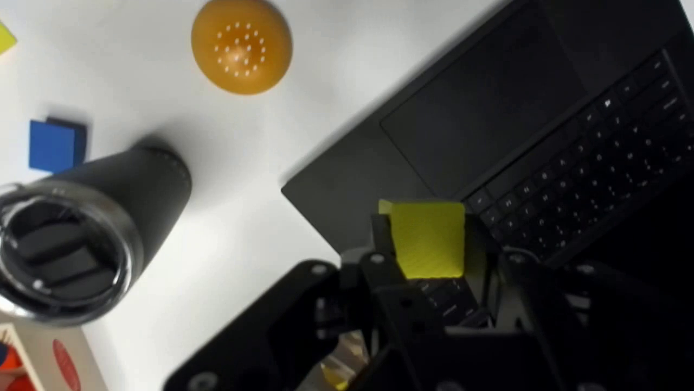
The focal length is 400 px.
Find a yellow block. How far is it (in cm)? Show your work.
Location: (427, 223)
Endpoints: (421, 278), (422, 202)
Size in the image = sqrt((422 - 421)^2 + (278 - 202)^2) = 76 px
Actual size: about 3.0 cm
Depth = focal length * actual size / size in the image = 400 * 3.0 / 76 = 15.8 cm
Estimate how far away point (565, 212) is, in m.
0.370
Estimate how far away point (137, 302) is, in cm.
35.2
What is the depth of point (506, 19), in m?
0.310
